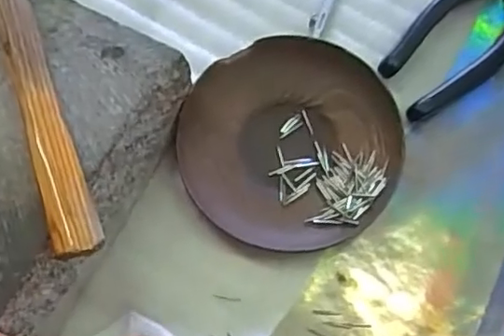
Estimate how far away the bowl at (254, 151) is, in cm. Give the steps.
Edge pixels: (175, 143), (405, 143)
Physical size ≈ 12.2 cm
Size in pixels = 405 − 175 = 230 px
Focal length ≈ 580 px
Depth = focal length × physical size / size in pixels = 580 × 12.2 / 230 = 30.8 cm
